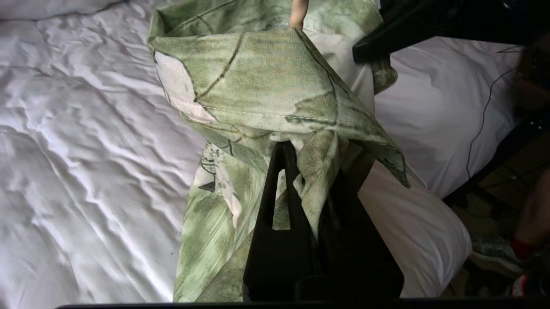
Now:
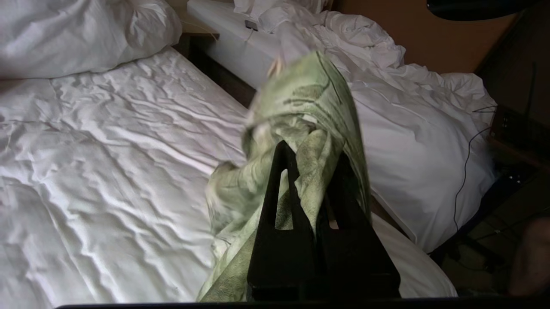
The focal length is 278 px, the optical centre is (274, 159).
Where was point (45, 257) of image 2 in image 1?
[50, 204]
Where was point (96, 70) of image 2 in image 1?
[84, 11]
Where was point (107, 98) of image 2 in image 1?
[99, 41]
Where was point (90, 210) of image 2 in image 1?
[91, 157]
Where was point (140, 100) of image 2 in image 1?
[135, 43]
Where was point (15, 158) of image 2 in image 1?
[6, 105]
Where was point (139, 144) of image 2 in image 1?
[137, 90]
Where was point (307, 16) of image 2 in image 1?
out of view
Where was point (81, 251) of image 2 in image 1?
[86, 198]
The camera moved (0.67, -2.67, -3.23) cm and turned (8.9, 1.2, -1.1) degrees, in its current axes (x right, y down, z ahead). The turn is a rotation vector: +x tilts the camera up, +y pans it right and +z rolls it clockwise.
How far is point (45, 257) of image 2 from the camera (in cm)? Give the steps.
Same point in image 1: (50, 204)
Lens distortion: small
Without the rotation = (50, 204) rotated by (-8.9, -1.2, 1.1) degrees = (30, 246)
Parallax in x = 30 − 45 = -15 px
Pixels from centre = 30 − 274 = -244 px
Depth = (focal length × move right − pixels from centre × move ahead) / parallax = (278 × 0.67 − (-244) × (-3.23)) / (-15) = (186.26 − 788.12) / (-15) = -601.86 / (-15) = 40.1 cm
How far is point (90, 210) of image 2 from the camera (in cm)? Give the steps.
Same point in image 1: (91, 157)
Lens distortion: small
Without the rotation = (91, 157) rotated by (-8.9, -1.2, 1.1) degrees = (80, 197)
Parallax in y = 197 − 210 = -13 px
Pixels from centre = 197 − 159 = 38 px
Depth = (focal length × move down − pixels from centre × move ahead) / parallax = (278 × (-2.67) − 38 × (-3.23)) / (-13) = (-742.26 − (-122.74)) / (-13) = -619.52 / (-13) = 47.7 cm
